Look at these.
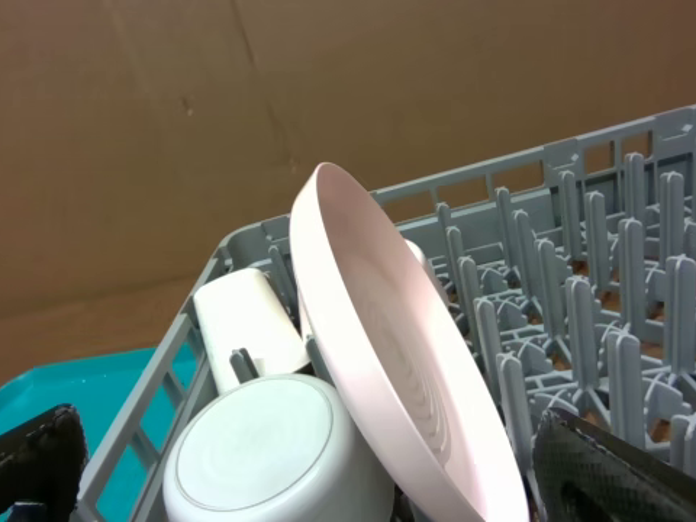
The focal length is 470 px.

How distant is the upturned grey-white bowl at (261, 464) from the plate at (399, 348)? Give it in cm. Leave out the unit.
9.7
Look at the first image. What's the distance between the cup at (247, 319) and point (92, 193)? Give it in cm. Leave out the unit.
45.8
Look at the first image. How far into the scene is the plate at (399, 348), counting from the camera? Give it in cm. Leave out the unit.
26.2
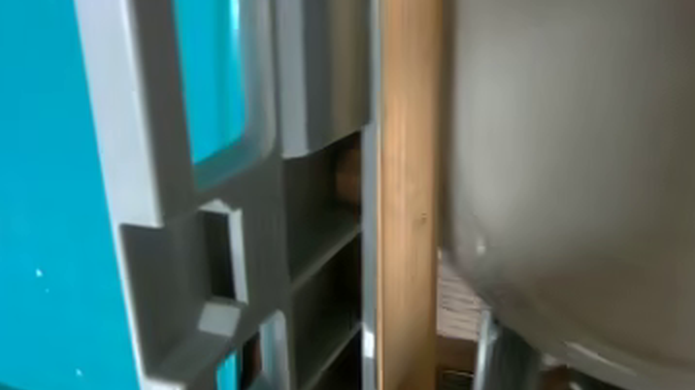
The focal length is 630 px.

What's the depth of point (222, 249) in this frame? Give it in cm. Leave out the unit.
12.2
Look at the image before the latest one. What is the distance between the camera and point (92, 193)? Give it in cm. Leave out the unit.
65.2
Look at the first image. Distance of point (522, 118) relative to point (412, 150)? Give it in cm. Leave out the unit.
12.8
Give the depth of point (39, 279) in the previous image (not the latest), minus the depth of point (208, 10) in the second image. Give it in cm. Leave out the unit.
54.3
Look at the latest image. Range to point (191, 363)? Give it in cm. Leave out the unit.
11.6
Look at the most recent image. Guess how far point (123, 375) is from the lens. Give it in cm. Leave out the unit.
26.2
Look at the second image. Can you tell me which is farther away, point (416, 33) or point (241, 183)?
point (241, 183)
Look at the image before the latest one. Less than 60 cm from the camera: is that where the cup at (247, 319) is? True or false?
True.
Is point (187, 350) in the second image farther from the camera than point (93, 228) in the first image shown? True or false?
False.
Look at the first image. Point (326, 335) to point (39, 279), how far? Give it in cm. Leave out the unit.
77.6
